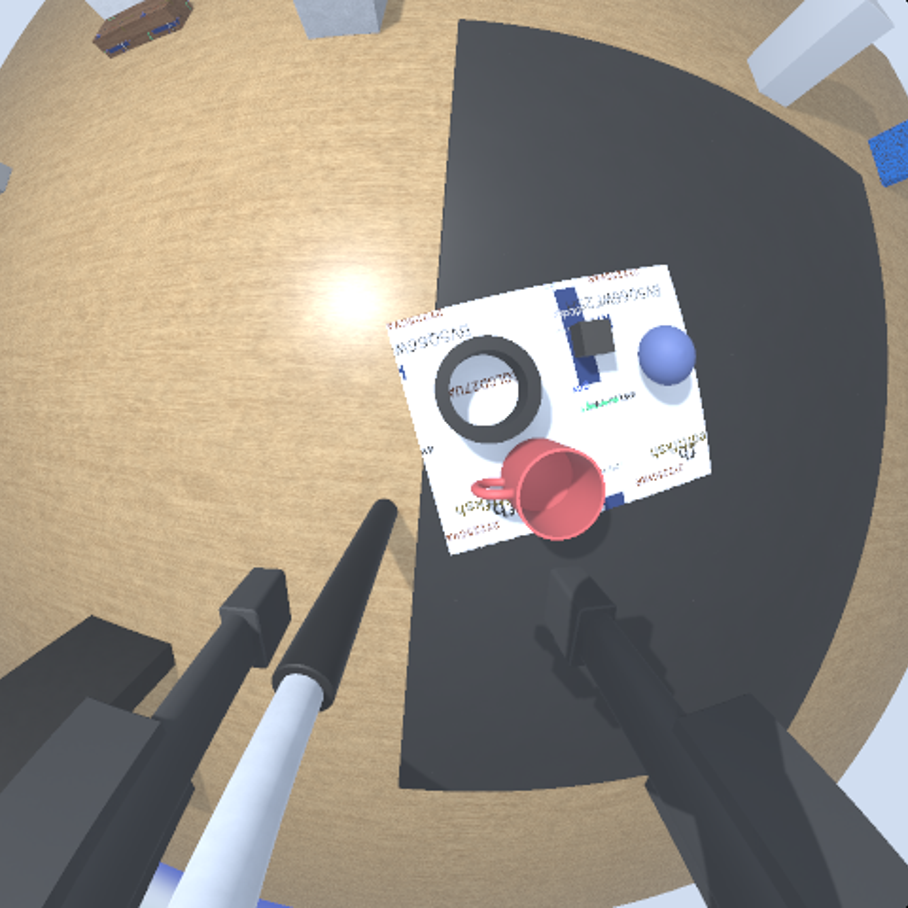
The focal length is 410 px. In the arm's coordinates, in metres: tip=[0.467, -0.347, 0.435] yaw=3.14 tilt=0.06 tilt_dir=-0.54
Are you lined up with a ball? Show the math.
Ball: pixel (666, 354)
Going straight down, the gripper lands at: (432, 449)
Error right in the picture ~ 0.239 m
Error up in the picture ~ 0.105 m
Picture right, in the arm's axes = (cos(yaw), sin(yaw)) = (cos(3.14), sin(3.14)) = (-1.000, 0.002)
Picture up, in the arm's axes = (-sin(yaw), cos(yaw)) = (-0.002, -1.000)
Move = error right * picture right + error up * picture up = 0.239 * (-1.000, 0.002) + 0.105 * (-0.002, -1.000) = (-0.239, -0.105) m
New position = tip + move = (0.467, -0.347) + (-0.239, -0.105) = (0.228, -0.452) m
Length of the move = sqrt((-0.239)**2 + (-0.105)**2) = 0.261 m
Lined up (within 0.02 m)? 0.261 >= 0.02, so no
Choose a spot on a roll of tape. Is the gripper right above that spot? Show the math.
Roll of tape: pixel (526, 388)
Going straight down, the gripper lands at: (432, 449)
Error right in the picture ~ 0.092 m
Error up in the picture ~ 0.064 m
Picture right, in the arm's axes = (cos(yaw), sin(yaw)) = (cos(3.14), sin(3.14)) = (-1.000, 0.002)
Picture up, in the arm's axes = (-sin(yaw), cos(yaw)) = (-0.002, -1.000)
Move = error right * picture right + error up * picture up = 0.092 * (-1.000, 0.002) + 0.064 * (-0.002, -1.000) = (-0.092, -0.064) m
New position = tip + move = (0.467, -0.347) + (-0.092, -0.064) = (0.375, -0.411) m
Length of the move = sqrt((-0.092)**2 + (-0.064)**2) = 0.112 m
Lined up (within 0.02 m)? 0.112 >= 0.02, so no
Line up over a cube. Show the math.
Cube: pixel (593, 337)
Going straight down, the gripper lands at: (432, 449)
Error right in the picture ~ 0.165 m
Error up in the picture ~ 0.120 m
Picture right, in the arm's axes = (cos(yaw), sin(yaw)) = (cos(3.14), sin(3.14)) = (-1.000, 0.002)
Picture up, in the arm's axes = (-sin(yaw), cos(yaw)) = (-0.002, -1.000)
Move = error right * picture right + error up * picture up = 0.165 * (-1.000, 0.002) + 0.120 * (-0.002, -1.000) = (-0.165, -0.120) m
New position = tip + move = (0.467, -0.347) + (-0.165, -0.120) = (0.302, -0.467) m
Length of the move = sqrt((-0.165)**2 + (-0.120)**2) = 0.204 m
Lined up before the move (within 0.02 m)? 0.204 >= 0.02, so no
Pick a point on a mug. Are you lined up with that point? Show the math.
Mug: pixel (549, 488)
Going straight down, the gripper lands at: (432, 449)
Error right in the picture ~ 0.130 m
Error up in the picture ~ -0.043 m
Picture right, in the arm's axes = (cos(yaw), sin(yaw)) = (cos(3.14), sin(3.14)) = (-1.000, 0.002)
Picture up, in the arm's axes = (-sin(yaw), cos(yaw)) = (-0.002, -1.000)
Move = error right * picture right + error up * picture up = 0.130 * (-1.000, 0.002) + (-0.043) * (-0.002, -1.000) = (-0.130, 0.043) m
New position = tip + move = (0.467, -0.347) + (-0.130, 0.043) = (0.337, -0.304) m
Length of the move = sqrt((-0.130)**2 + 0.043**2) = 0.137 m
Lined up (within 0.02 m)? 0.137 >= 0.02, so no
